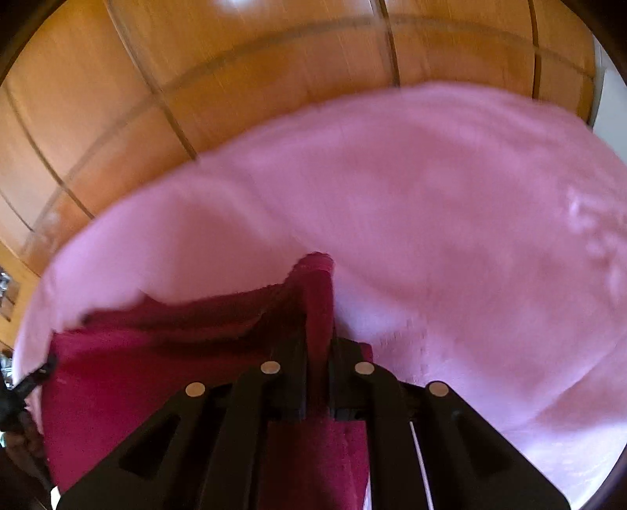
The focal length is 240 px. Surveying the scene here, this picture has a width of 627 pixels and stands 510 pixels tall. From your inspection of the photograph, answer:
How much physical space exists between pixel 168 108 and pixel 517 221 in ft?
1.719

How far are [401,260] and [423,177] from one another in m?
0.100

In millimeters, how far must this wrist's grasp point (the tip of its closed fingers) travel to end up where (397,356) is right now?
47

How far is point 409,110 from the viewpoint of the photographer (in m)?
0.288

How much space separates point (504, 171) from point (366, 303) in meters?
0.215

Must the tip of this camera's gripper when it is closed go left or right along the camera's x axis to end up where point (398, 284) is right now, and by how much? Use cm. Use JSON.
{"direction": "right", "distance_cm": 5.2}

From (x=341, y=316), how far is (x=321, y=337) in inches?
1.89

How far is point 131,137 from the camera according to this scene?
33.6cm

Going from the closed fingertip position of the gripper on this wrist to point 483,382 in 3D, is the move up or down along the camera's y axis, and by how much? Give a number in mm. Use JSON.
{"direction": "down", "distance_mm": 27}

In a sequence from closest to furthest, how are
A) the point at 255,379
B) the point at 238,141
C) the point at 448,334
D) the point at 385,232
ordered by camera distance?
the point at 255,379 → the point at 448,334 → the point at 385,232 → the point at 238,141

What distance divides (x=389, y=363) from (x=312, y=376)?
0.051 metres

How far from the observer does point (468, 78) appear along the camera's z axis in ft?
0.912

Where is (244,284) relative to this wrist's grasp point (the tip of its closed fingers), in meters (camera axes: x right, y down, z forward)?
(-0.055, -0.018, 0.053)

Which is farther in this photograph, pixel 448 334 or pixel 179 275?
pixel 179 275

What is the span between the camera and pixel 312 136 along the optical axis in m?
0.292

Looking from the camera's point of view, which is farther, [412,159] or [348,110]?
[348,110]

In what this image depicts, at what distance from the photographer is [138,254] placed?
0.245 metres

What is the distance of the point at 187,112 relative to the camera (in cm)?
32.9

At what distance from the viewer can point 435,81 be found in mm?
298

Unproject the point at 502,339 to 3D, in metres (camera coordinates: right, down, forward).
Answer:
(0.108, 0.045, 0.103)

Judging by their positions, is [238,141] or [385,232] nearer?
[385,232]

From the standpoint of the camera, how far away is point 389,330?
128 mm

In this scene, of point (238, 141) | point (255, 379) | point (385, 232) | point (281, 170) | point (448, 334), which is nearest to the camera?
point (255, 379)

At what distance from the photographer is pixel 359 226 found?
18.6cm

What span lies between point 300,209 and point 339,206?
0.035 meters

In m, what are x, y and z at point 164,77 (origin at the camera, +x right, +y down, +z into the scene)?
(-0.263, -0.321, 0.271)

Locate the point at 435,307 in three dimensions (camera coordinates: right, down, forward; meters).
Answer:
(0.071, 0.027, 0.130)
